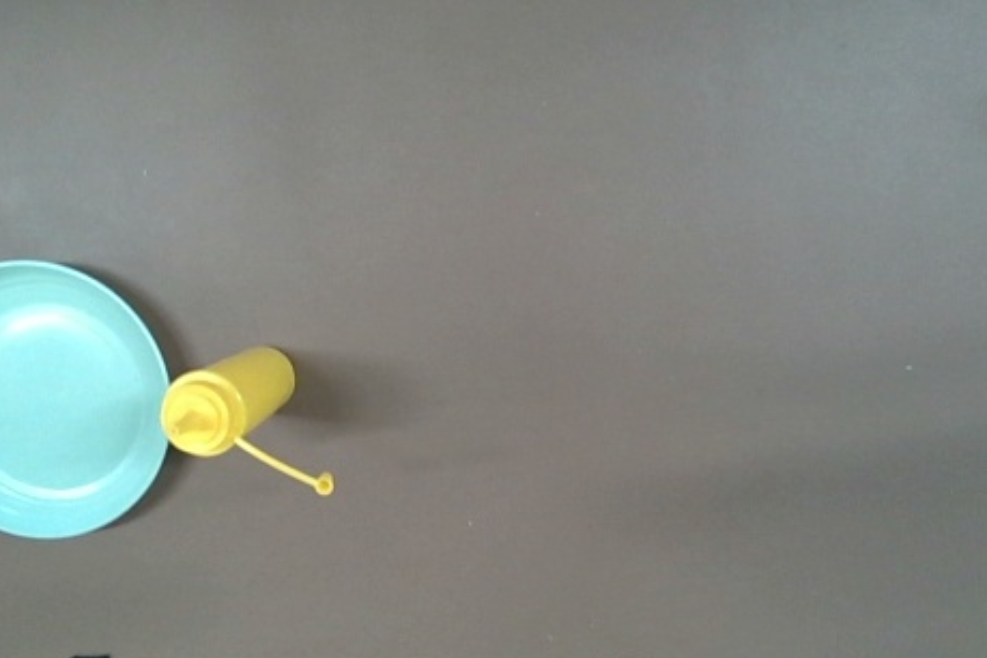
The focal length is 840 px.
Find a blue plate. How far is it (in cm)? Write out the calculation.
Location: (31, 368)
Endpoints: (32, 261), (32, 536)
Size in pixels = 536 - 261 = 275 px
Actual size: about 19.8 cm
Distance from the camera = focal length * actual size / size in pixels = 840 * 19.8 / 275 = 60.5 cm
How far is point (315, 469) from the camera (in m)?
0.60
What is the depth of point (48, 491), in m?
0.61
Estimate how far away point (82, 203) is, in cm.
58.2
